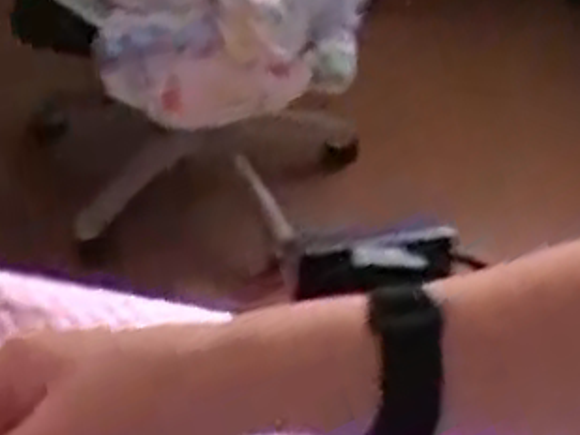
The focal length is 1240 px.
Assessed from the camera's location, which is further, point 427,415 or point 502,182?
point 502,182

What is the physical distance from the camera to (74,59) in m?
1.772

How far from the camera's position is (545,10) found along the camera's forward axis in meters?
1.986

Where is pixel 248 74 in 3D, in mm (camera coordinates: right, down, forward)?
(-56, -196, 1691)

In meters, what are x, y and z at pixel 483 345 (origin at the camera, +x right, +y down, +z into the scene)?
(0.072, 0.048, 0.479)

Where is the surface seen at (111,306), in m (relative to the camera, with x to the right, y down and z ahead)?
(-0.155, 0.078, 1.081)

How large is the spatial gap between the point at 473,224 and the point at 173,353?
169.4 cm

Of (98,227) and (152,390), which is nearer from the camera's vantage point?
(152,390)

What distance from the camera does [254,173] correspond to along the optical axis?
1.844 meters

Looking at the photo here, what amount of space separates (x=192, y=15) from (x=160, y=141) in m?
0.411

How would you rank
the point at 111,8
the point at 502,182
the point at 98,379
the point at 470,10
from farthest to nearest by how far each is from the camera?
the point at 502,182
the point at 470,10
the point at 111,8
the point at 98,379

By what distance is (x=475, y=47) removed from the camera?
76.84 inches

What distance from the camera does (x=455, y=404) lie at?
19.06 inches

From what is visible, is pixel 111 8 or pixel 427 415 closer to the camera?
pixel 427 415

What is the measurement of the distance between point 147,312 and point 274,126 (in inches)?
32.38

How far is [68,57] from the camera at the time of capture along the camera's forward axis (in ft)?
5.799

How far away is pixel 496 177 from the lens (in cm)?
211.6

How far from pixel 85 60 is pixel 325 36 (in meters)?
0.392

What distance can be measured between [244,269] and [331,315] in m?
1.569

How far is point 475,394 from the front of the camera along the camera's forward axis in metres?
0.485

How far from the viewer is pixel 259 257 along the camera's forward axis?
2064mm

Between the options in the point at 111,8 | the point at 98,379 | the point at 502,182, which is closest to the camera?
the point at 98,379

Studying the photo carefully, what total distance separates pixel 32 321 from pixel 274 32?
26.25 inches
